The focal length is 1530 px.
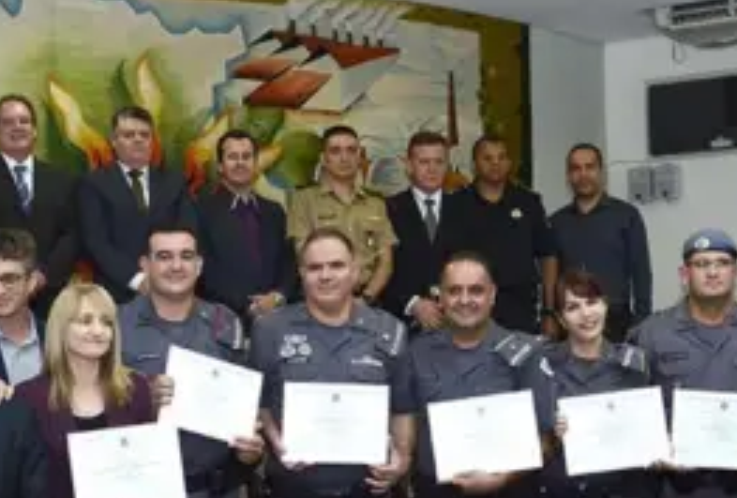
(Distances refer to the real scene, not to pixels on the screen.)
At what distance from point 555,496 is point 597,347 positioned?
461 mm

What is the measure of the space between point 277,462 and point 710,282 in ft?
4.58

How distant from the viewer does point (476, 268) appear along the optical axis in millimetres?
4392

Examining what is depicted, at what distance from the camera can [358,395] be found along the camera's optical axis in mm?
4236

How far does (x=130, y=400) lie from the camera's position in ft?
12.8

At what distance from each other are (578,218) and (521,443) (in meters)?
3.47

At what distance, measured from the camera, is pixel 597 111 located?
365 inches

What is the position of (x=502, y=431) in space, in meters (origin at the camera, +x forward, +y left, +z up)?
(4.33, -0.38, -0.52)

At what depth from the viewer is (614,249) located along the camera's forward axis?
7610 mm

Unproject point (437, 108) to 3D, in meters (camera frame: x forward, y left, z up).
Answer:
(8.37, -0.37, 0.75)

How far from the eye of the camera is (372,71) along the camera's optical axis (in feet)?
26.7

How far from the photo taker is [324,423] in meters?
4.22

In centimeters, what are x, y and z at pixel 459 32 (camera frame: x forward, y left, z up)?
(845, -49, 117)

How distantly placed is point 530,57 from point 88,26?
107 inches

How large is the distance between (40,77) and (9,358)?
3.12m

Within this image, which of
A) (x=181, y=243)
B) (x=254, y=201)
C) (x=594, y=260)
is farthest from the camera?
(x=594, y=260)

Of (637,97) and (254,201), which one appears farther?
(637,97)

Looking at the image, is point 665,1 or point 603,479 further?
point 665,1

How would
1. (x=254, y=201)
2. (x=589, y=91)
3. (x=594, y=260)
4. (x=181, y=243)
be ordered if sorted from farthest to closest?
1. (x=589, y=91)
2. (x=594, y=260)
3. (x=254, y=201)
4. (x=181, y=243)

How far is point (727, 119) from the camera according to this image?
891 centimetres

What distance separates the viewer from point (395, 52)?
8.19m

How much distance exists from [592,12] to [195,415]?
4.81 metres
